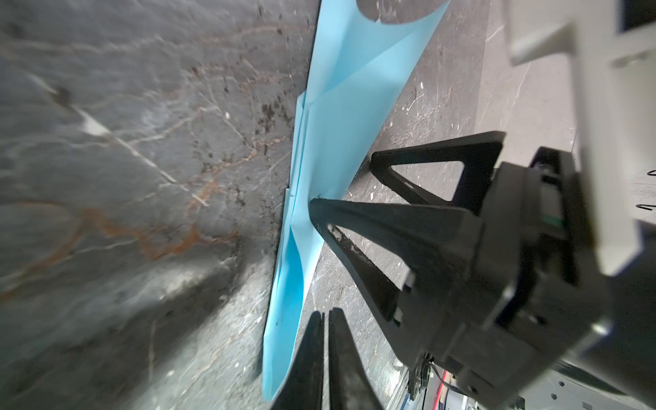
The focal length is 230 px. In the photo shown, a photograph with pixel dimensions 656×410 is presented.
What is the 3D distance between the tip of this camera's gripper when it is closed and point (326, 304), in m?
0.062

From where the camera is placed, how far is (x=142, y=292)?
0.236 feet

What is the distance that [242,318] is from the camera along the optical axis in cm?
10.3

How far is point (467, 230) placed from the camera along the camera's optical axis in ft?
0.222

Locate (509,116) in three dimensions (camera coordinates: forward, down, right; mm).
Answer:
(536, -169, 427)

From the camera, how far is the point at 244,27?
0.279ft

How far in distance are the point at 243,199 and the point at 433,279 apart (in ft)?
0.246

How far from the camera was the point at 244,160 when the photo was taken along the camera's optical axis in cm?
9.3

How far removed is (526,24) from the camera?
60 mm

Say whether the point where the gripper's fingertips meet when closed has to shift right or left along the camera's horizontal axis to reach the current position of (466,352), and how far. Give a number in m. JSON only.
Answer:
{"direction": "right", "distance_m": 0.047}

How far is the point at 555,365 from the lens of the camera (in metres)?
0.061

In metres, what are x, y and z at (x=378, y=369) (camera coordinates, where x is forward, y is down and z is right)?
(0.250, 0.179, 0.055)

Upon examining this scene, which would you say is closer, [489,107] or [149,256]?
[149,256]

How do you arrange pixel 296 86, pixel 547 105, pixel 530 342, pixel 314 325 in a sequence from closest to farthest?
pixel 530 342, pixel 314 325, pixel 296 86, pixel 547 105

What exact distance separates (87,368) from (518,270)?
11.9 centimetres

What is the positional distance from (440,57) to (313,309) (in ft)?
0.948

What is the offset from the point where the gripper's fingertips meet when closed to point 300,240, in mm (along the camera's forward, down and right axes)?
(27, -28, -14)

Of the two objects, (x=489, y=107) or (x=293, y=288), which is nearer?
(x=293, y=288)

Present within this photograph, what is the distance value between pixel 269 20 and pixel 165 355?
0.405ft

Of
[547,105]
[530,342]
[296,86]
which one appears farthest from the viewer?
[547,105]

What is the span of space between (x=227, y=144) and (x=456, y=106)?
387mm

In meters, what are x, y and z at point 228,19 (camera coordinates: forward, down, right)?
(0.080, -0.057, -0.035)

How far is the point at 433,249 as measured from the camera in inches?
2.64

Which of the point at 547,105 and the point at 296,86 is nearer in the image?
the point at 296,86

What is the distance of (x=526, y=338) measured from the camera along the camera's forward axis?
0.206 ft

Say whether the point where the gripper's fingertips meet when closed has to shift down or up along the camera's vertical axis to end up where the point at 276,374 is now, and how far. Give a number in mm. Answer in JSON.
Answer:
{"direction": "down", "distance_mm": 40}

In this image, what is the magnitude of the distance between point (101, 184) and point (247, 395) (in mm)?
108
